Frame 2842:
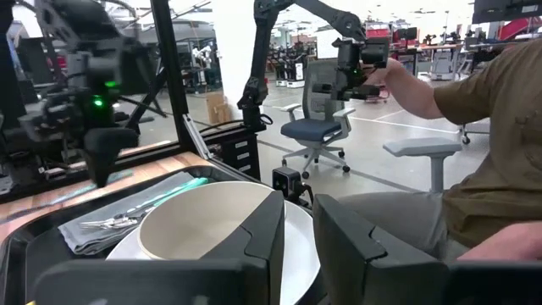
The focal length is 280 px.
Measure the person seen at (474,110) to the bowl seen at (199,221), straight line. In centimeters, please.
56.1
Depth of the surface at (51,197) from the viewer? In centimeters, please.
55.5
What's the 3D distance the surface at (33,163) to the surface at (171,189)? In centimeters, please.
32.6
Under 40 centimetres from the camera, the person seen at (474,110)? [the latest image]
no
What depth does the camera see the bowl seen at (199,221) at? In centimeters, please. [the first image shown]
39.2
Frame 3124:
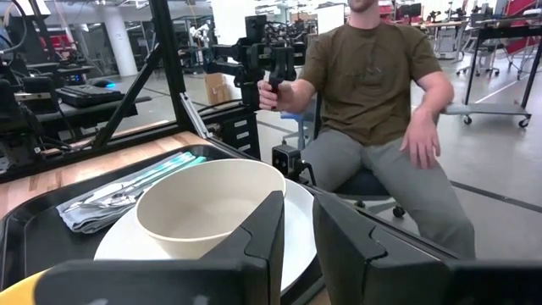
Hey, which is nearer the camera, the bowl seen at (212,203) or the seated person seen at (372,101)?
bowl
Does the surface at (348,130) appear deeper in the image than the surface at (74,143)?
yes
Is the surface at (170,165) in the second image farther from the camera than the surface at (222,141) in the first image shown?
no
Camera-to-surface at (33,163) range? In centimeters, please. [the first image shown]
58.2
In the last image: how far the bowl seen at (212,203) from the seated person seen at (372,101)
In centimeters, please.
63.4
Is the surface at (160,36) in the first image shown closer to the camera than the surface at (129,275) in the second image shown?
no
